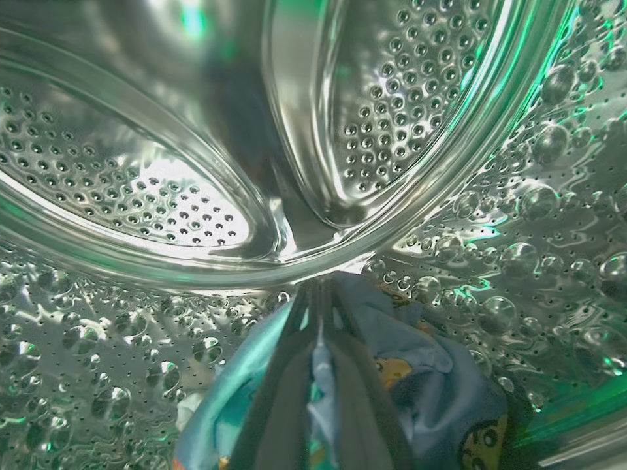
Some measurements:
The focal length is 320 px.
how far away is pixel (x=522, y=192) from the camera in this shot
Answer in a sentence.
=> Pixel (x=522, y=192) lies at roughly 22.1 centimetres from the camera.
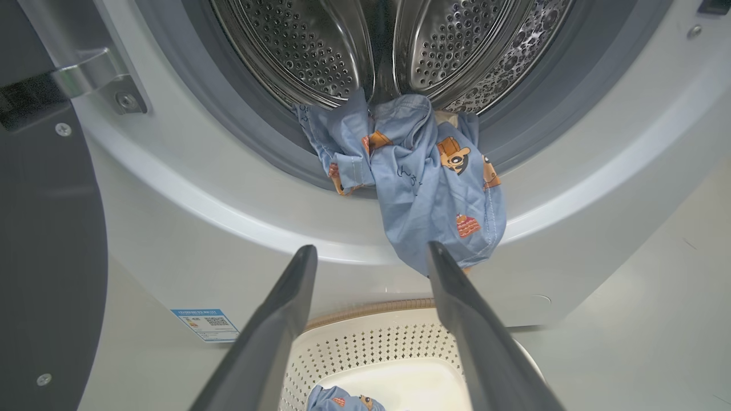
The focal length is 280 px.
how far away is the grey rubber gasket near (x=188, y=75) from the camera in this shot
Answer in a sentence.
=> The grey rubber gasket near (x=188, y=75) lies at roughly 18.2 centimetres from the camera.
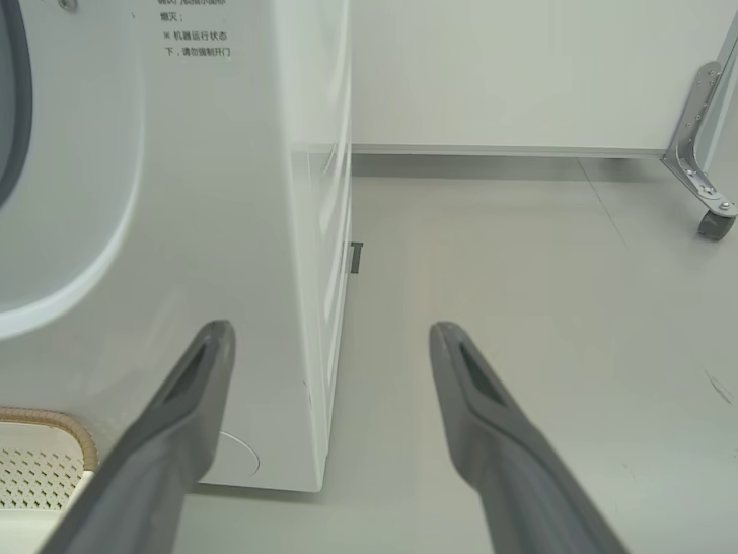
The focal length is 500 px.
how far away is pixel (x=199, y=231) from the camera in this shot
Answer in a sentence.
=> Pixel (x=199, y=231) lies at roughly 26.1 centimetres from the camera.
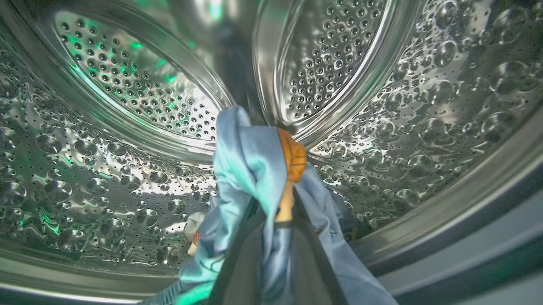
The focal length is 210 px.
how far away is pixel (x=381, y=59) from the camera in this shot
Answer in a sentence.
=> Pixel (x=381, y=59) lies at roughly 27.6 centimetres from the camera.
